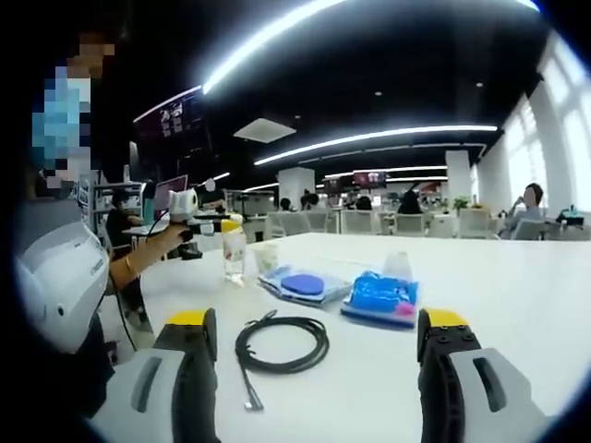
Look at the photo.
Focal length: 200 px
Distance of the spot at pixel (363, 141) relative to the spot at pixel (422, 119) (feet)?

~6 feet

Judging from the image, how far is the spot at pixel (259, 91) from the spot at pixel (284, 191) (feet)?

~10 feet

Quick check: how far is the spot at pixel (466, 153) from the spot at pixel (182, 192) (feet)?

~20 feet

